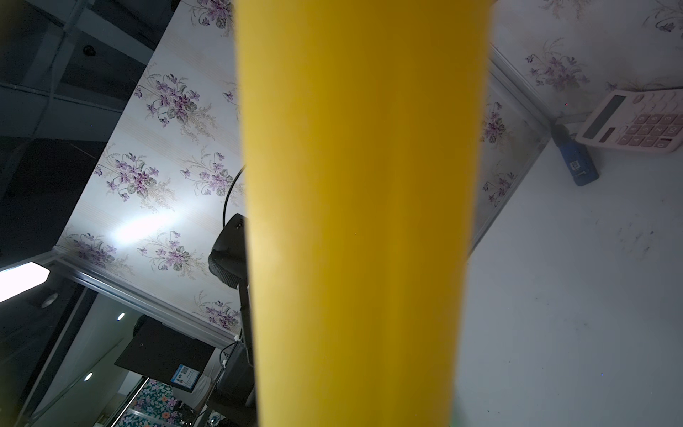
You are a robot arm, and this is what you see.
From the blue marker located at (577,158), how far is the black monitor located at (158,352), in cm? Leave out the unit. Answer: 120.4
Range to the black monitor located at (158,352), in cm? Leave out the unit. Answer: 73.9
